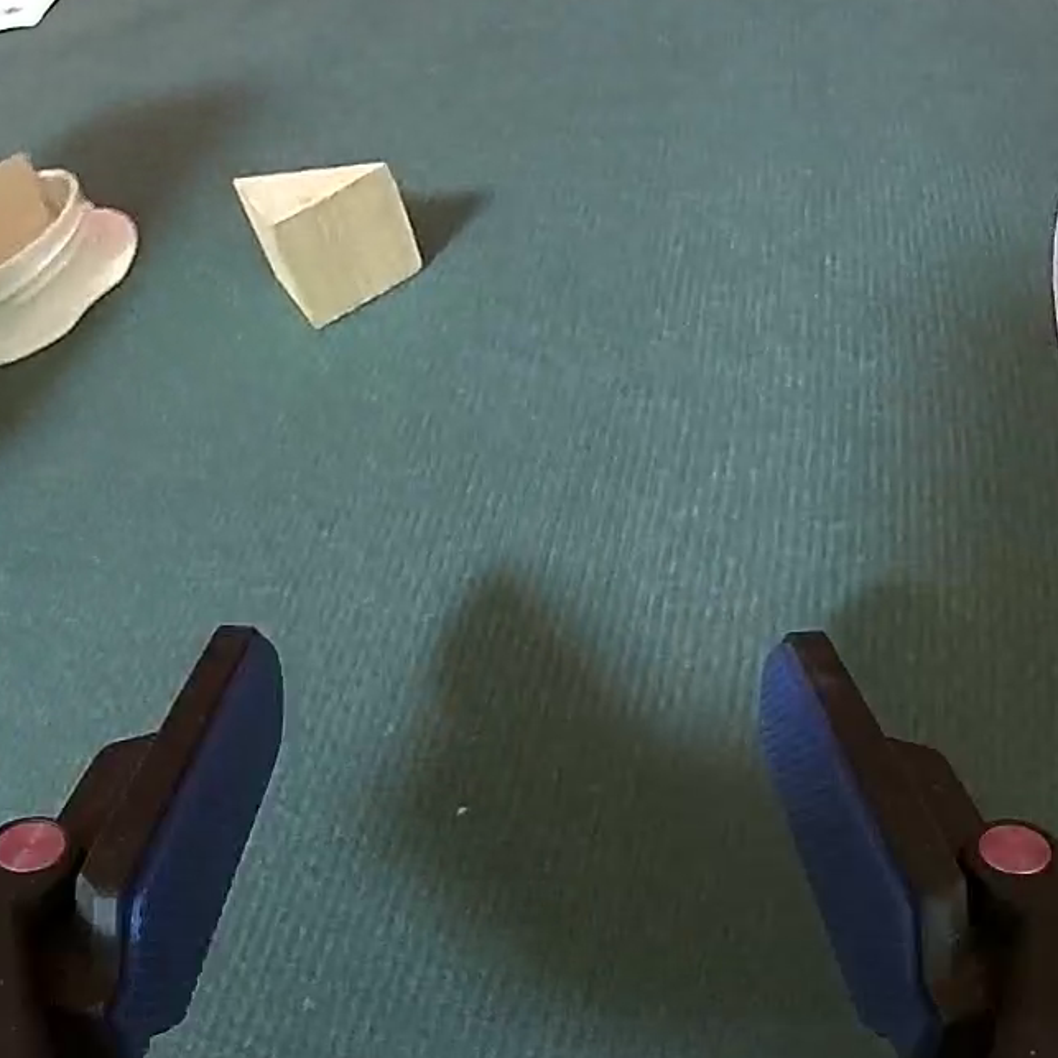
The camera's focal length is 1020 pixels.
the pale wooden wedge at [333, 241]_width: 32mm.
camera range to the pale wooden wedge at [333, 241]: 210mm.
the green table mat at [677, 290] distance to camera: 206mm.
